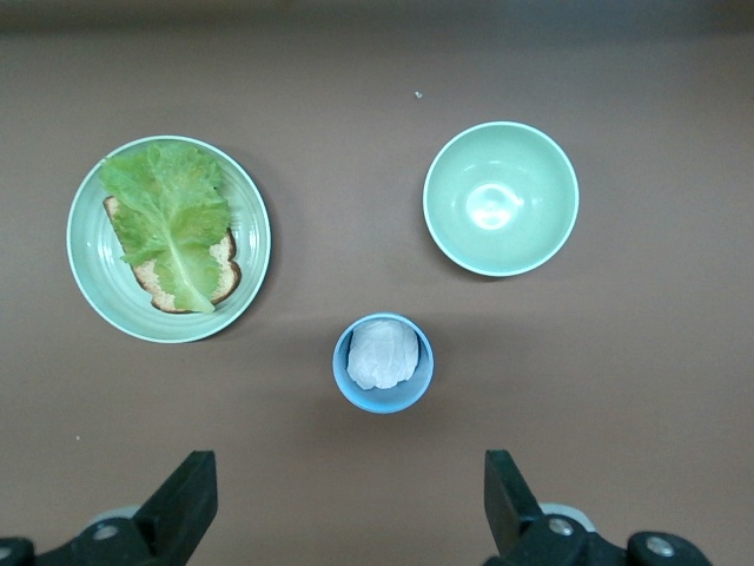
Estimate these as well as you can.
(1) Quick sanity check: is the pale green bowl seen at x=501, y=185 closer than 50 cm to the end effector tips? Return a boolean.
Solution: true
